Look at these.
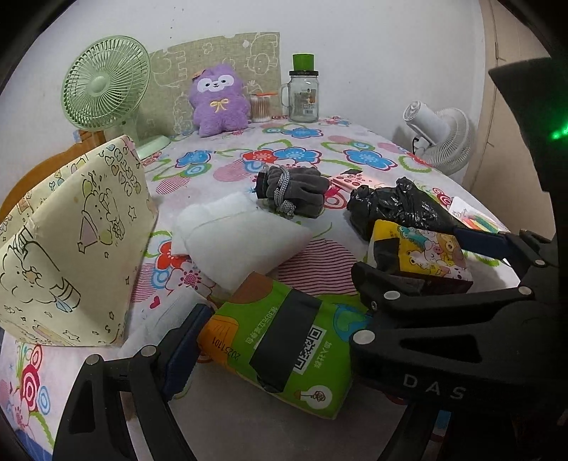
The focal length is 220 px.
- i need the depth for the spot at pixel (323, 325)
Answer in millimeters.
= 93
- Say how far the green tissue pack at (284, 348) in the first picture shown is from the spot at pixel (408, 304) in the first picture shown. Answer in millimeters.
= 53
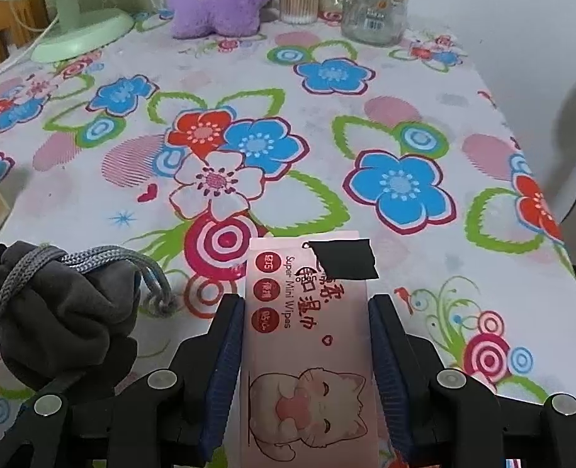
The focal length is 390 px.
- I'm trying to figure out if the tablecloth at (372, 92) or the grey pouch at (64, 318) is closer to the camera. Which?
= grey pouch
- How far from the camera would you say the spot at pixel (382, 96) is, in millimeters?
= 347
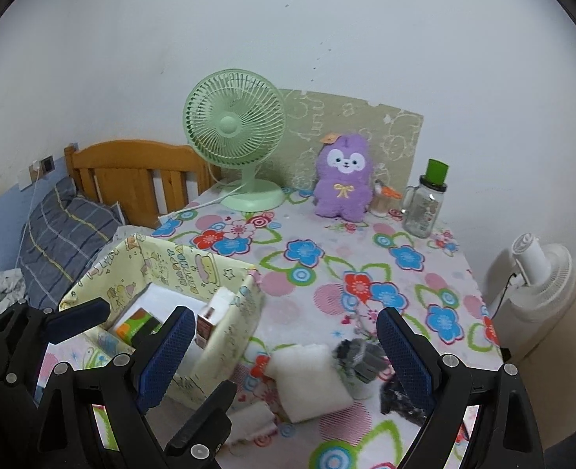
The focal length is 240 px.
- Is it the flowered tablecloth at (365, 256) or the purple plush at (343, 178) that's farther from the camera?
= purple plush
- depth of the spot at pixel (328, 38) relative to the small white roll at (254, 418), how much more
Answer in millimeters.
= 270
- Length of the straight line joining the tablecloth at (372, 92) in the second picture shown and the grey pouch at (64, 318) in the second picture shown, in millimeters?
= 331
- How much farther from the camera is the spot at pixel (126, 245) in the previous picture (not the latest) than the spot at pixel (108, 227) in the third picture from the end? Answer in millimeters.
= 120
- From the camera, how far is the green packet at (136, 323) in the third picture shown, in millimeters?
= 242
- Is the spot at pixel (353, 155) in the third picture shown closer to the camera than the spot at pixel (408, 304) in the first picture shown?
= no
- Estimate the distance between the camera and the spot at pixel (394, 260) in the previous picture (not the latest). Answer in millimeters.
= 223
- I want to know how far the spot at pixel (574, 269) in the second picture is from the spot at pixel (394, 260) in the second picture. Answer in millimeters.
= 1122
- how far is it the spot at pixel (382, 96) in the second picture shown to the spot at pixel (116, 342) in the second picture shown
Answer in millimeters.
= 319
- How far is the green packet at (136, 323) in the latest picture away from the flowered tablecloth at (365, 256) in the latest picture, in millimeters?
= 404
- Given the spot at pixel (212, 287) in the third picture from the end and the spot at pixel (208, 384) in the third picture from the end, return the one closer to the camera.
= spot at pixel (208, 384) in the third picture from the end
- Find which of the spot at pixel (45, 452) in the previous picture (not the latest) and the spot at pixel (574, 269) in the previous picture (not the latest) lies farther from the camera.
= spot at pixel (574, 269) in the previous picture (not the latest)
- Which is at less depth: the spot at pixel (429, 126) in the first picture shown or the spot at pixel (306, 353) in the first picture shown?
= spot at pixel (306, 353) in the first picture shown
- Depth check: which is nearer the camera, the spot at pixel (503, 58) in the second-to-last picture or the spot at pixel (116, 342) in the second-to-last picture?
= spot at pixel (116, 342) in the second-to-last picture
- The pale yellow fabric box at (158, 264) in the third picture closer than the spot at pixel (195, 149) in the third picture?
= yes
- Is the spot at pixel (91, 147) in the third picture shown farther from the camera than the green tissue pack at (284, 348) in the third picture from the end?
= yes
